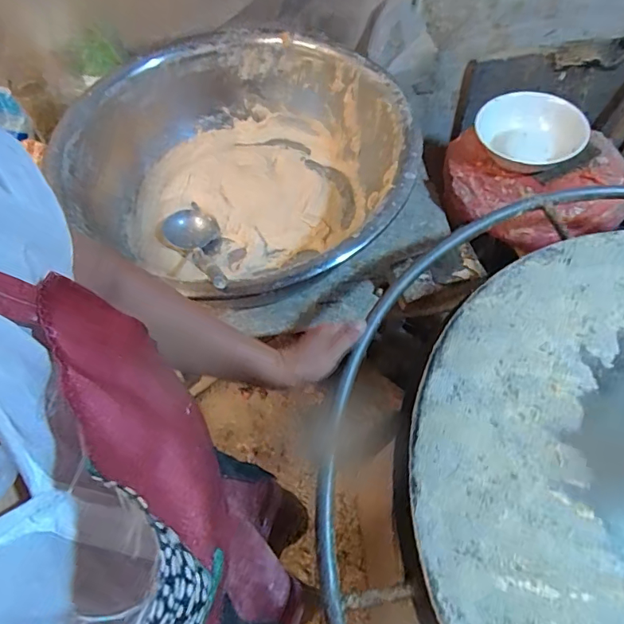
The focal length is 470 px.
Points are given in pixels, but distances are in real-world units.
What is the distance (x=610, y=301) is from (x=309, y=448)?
0.938 m

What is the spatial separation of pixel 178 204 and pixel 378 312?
1.772 feet

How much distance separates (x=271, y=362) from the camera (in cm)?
51.0

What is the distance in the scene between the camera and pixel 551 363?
52.0 cm

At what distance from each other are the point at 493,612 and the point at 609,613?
3.82 inches

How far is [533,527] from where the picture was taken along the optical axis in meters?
0.440

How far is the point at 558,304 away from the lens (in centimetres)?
55.6

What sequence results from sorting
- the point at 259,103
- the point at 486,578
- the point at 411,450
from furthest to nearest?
the point at 259,103 > the point at 411,450 > the point at 486,578

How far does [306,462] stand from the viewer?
1.318 metres

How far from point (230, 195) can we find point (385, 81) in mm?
358

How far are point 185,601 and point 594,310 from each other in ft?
1.757

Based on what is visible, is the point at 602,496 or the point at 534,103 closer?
the point at 602,496

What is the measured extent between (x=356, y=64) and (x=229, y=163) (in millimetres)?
318

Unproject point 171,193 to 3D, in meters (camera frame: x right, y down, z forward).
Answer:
(-0.284, -0.239, 0.960)

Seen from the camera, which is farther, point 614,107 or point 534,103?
point 614,107

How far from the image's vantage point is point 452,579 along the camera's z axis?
1.380 feet

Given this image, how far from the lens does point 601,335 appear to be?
21.07 inches

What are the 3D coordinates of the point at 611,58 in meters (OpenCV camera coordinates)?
(0.651, -0.551, 1.031)

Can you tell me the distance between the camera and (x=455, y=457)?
1.555ft

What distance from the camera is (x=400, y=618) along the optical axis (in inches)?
37.01

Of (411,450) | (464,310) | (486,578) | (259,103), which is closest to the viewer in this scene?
(486,578)

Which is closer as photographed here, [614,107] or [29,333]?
[29,333]

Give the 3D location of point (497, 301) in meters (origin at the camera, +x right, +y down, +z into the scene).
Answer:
(0.220, -0.013, 0.562)
